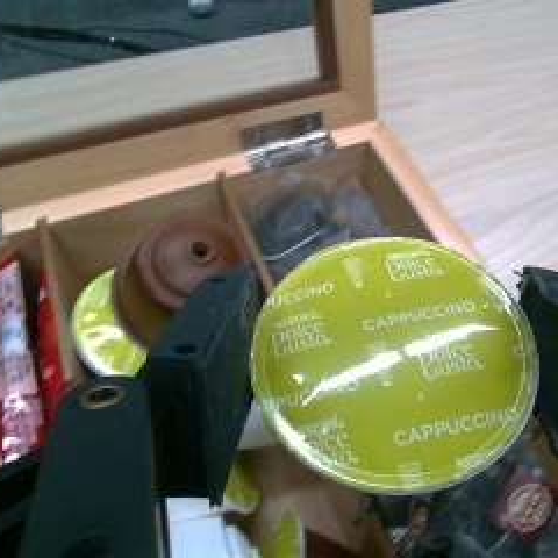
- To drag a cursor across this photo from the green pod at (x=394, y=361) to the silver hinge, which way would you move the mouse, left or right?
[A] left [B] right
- A
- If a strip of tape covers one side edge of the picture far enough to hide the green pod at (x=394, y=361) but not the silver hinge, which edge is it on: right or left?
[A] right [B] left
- A
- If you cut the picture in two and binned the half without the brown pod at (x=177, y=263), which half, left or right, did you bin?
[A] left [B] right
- B
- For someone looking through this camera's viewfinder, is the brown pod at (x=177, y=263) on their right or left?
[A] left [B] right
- A
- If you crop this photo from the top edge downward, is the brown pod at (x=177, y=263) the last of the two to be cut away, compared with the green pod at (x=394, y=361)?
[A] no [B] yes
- A
